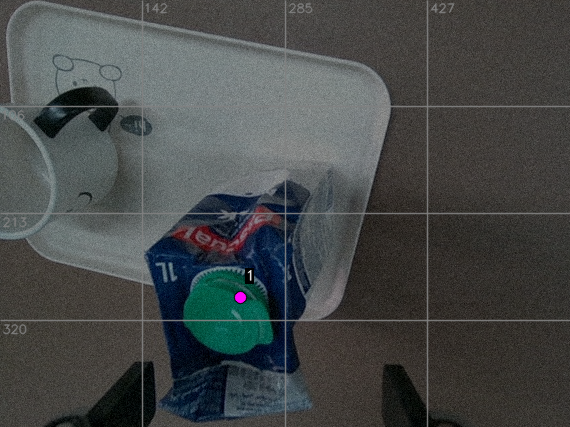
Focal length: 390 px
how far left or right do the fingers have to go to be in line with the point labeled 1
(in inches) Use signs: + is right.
-0.3

